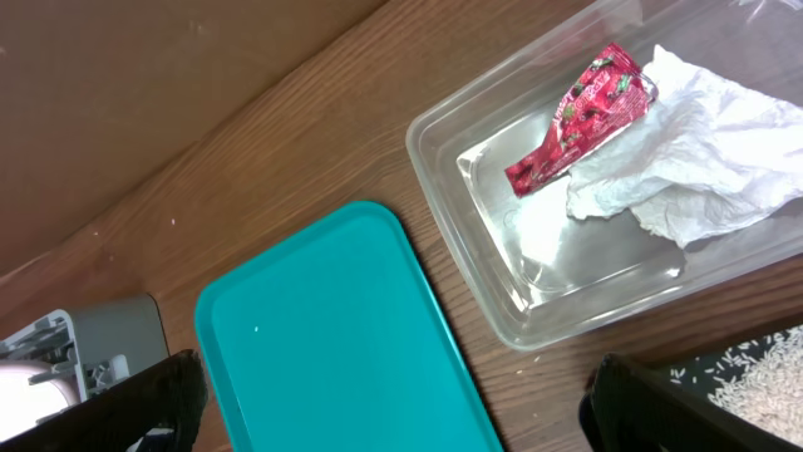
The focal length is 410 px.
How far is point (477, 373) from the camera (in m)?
0.384
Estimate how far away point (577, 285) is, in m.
0.353
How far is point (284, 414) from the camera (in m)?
0.463
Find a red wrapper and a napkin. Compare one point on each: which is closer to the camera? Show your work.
Red wrapper: pixel (606, 101), depth ≈ 31.6 cm
Napkin: pixel (700, 167), depth ≈ 26.8 cm
Depths: 26.8 < 31.6
Answer: napkin
